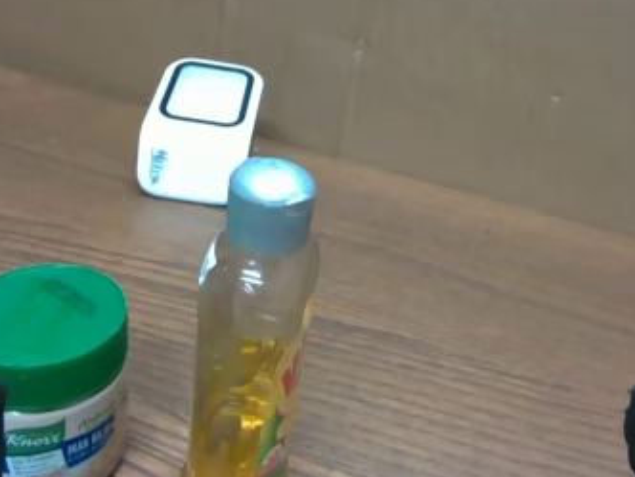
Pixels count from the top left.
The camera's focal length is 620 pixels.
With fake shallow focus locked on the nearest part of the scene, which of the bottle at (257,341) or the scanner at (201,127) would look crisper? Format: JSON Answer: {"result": "the bottle"}
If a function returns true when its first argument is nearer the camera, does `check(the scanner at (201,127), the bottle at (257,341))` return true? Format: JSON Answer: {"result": "no"}
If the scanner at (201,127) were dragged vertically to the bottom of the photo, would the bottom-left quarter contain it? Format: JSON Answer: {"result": "yes"}
